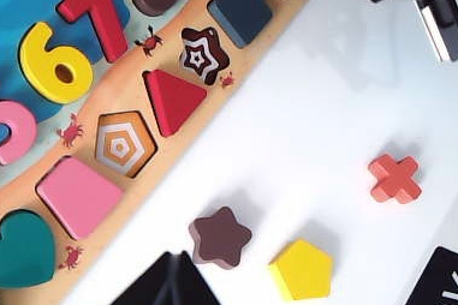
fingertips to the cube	22.8 cm.
